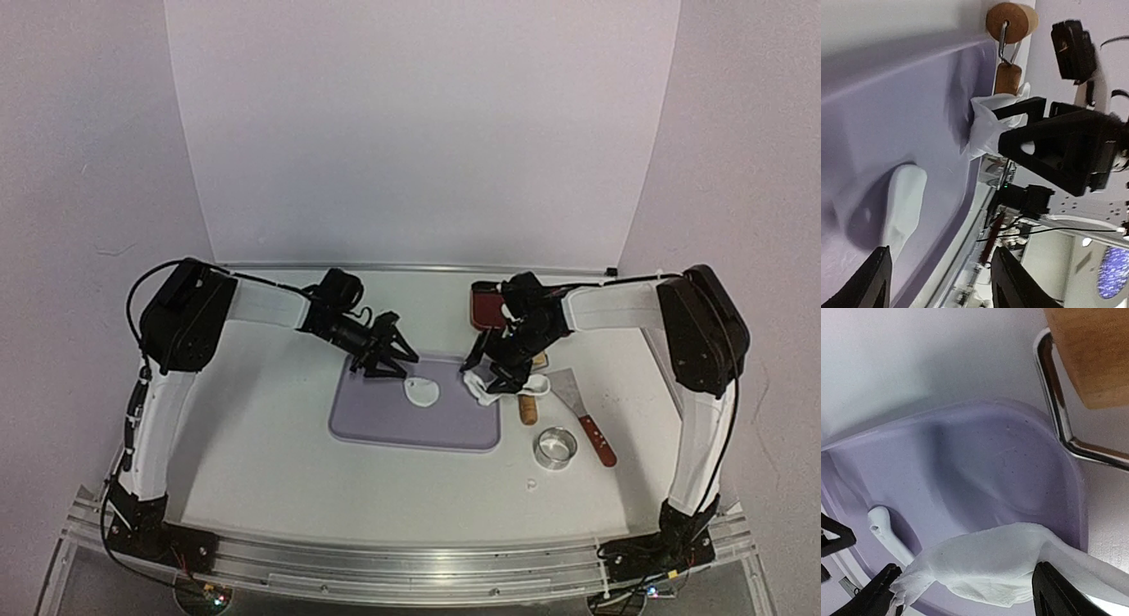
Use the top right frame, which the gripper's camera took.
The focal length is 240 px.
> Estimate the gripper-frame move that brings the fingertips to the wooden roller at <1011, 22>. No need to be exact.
59 mm right, 93 mm up and 159 mm forward to get there.
